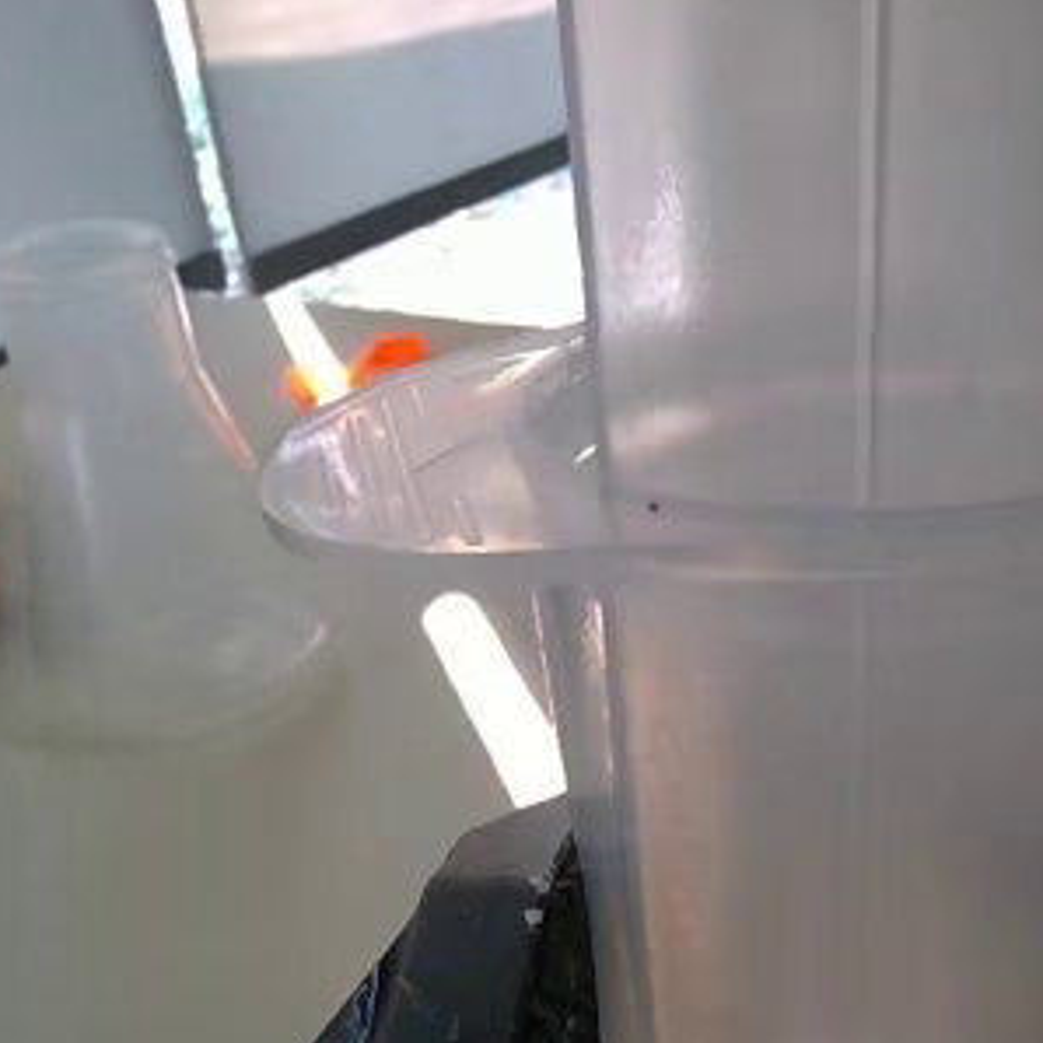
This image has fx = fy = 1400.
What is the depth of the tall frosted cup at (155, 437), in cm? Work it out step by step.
Physical size ~ 14.5 cm
Endpoints: (136, 222), (183, 738)
Size in the image = sqrt((183 - 136)**2 + (738 - 222)**2) = 518 px
Depth = focal length * physical size / size in the image = 1400 * 14.5 / 518 = 39.2 cm
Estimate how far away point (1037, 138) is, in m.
0.065
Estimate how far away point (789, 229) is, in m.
0.067
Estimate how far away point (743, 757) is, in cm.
7.5
